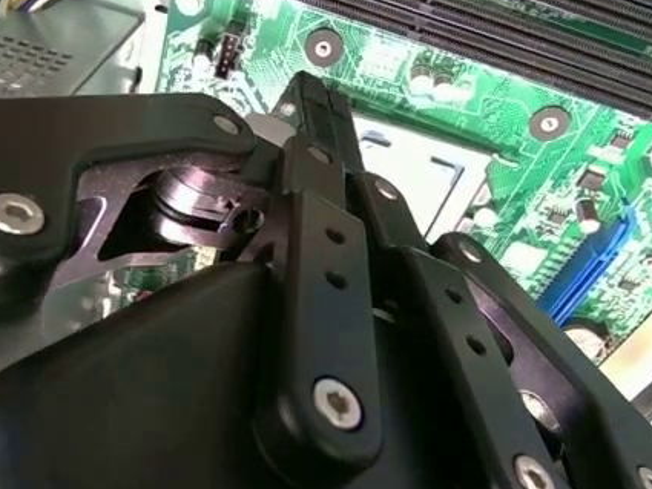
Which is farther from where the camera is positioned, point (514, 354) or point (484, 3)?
point (484, 3)

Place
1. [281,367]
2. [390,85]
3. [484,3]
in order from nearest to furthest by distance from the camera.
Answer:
[281,367]
[484,3]
[390,85]

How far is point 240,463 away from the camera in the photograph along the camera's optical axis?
0.216 feet

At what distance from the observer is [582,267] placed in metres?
0.22

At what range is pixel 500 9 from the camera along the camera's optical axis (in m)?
0.17

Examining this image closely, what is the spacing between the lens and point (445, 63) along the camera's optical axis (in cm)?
18.8

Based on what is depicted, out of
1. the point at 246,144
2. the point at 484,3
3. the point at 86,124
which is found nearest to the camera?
the point at 86,124

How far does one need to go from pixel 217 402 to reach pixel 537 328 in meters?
0.07

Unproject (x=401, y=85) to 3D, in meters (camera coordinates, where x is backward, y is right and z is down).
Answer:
(-0.194, 0.023, -0.050)

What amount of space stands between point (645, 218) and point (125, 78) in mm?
183

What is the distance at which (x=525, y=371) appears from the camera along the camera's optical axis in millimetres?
119

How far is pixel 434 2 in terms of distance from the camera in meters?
0.17

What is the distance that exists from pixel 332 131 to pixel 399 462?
0.09 meters

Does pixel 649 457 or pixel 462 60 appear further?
pixel 462 60

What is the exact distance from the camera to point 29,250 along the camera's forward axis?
6.8cm

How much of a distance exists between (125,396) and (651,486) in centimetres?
8.0

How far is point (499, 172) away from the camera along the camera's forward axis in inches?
8.29

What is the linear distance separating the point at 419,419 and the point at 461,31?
12.6cm

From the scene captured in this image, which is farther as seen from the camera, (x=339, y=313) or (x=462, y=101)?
(x=462, y=101)

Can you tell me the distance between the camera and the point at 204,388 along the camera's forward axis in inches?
2.80

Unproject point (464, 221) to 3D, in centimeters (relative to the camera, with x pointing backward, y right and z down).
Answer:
(-22.1, 4.8, -0.8)

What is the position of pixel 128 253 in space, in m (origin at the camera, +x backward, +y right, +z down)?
(-0.118, -0.039, 0.002)
